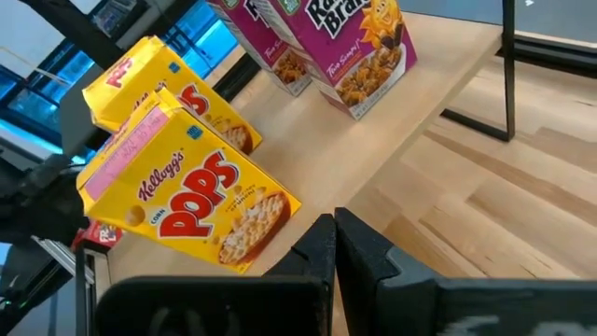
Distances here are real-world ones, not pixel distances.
Any idea how far the point at 425,197 is from the point at 48,129?
365.1 centimetres.
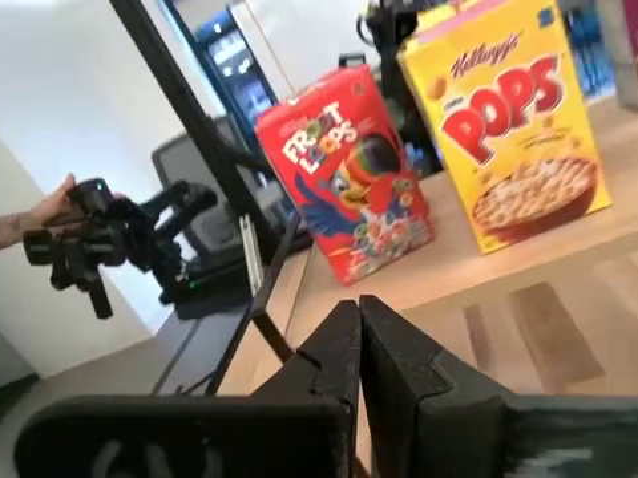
Any idea how far the point at 76,213 is from the point at 346,278?
72.4 centimetres.
